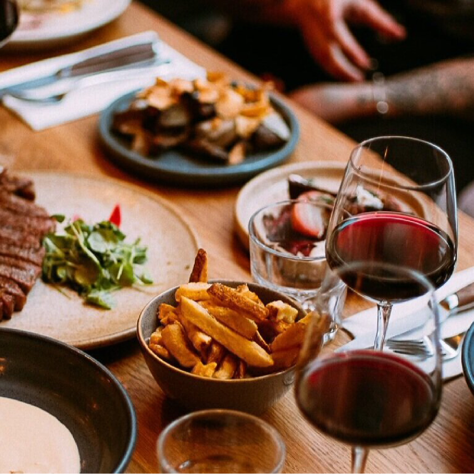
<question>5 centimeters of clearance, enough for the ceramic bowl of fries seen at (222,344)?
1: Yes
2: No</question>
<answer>2: No</answer>
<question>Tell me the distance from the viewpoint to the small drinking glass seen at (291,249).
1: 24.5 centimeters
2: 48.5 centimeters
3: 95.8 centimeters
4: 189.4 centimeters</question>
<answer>3: 95.8 centimeters</answer>
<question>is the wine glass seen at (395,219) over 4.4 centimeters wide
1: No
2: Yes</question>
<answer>2: Yes</answer>
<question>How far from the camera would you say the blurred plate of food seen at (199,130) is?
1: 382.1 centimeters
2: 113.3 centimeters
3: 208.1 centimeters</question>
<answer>2: 113.3 centimeters</answer>
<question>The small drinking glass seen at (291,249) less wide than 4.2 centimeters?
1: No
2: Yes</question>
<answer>1: No</answer>
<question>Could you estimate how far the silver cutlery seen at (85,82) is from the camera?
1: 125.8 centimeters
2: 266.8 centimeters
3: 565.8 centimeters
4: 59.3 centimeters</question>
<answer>1: 125.8 centimeters</answer>
